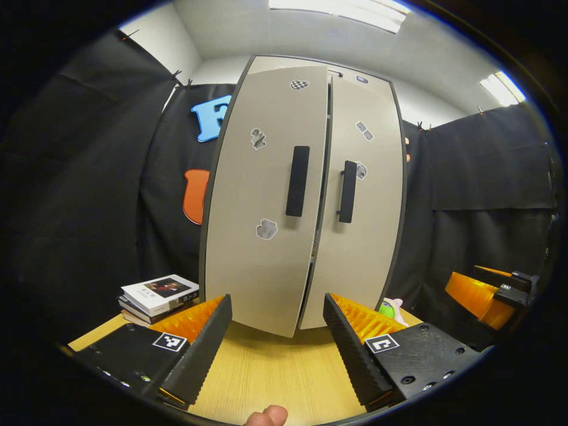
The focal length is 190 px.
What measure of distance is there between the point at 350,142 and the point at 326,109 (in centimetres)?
9.9

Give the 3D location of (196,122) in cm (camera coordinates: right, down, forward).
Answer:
(-48.5, -57.1, 86.0)

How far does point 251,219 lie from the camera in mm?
369

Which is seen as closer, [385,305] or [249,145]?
[249,145]

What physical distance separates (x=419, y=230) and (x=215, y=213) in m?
1.14

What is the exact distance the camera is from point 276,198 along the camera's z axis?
35.8 centimetres

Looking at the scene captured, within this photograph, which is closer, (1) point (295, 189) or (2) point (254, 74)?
(1) point (295, 189)

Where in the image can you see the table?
(275, 367)

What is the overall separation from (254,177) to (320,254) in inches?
8.58

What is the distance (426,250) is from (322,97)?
118.7cm

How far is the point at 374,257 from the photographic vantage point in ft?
1.35

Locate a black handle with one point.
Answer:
(297,180)

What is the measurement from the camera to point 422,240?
3.114ft

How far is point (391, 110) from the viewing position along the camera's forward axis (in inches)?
16.50

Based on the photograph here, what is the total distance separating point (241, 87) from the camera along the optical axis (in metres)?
0.40

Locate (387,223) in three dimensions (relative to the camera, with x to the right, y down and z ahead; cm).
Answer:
(25.4, 3.0, 41.6)

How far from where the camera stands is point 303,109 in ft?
1.15

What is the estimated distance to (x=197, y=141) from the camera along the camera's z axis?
85.9 cm

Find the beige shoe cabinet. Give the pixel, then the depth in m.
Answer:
(262,194), 0.365 m

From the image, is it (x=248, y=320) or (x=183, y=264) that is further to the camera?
(x=183, y=264)
